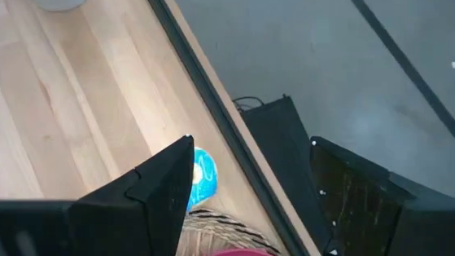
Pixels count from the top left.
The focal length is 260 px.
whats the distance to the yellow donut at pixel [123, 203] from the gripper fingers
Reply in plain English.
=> I can't find the yellow donut in this picture.
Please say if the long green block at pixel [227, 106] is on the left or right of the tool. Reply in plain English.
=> There isn't a long green block in this view.
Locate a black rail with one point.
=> [207, 86]
